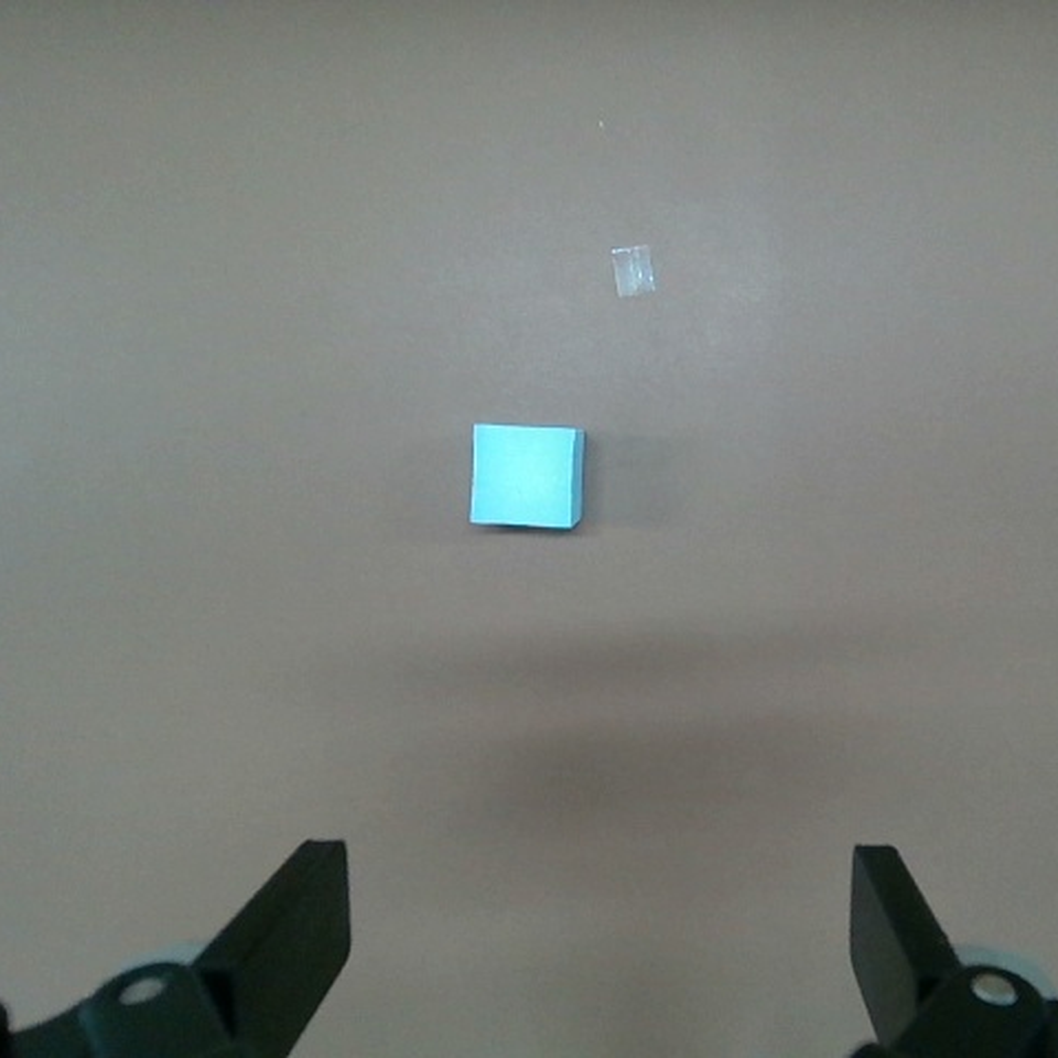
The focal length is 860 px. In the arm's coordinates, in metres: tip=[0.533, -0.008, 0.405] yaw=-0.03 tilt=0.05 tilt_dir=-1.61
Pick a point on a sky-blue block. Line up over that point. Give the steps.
Sky-blue block: at (525, 463)
Going straight down, the gripper lands at: (642, 547)
Offset right in the picture ≈ -0.069 m
Offset up in the picture ≈ 0.059 m
Picture right, in the arm's axes = (cos(yaw), sin(yaw)) = (cos(-0.03), sin(-0.03)) = (1.000, -0.030)
Picture up, in the arm's axes = (-sin(yaw), cos(yaw)) = (0.030, 1.000)
Move = offset right × picture right + offset up × picture up = -0.069 × (1.000, -0.030) + 0.059 × (0.030, 1.000) = (-0.067, 0.061) m
New position = tip + move = (0.533, -0.008) + (-0.067, 0.061) = (0.466, 0.053) m
Length of the move = √((-0.067)² + 0.061²) = 0.091 m
Lined up already (within 0.02 m)? 0.091 ≥ 0.02, so no
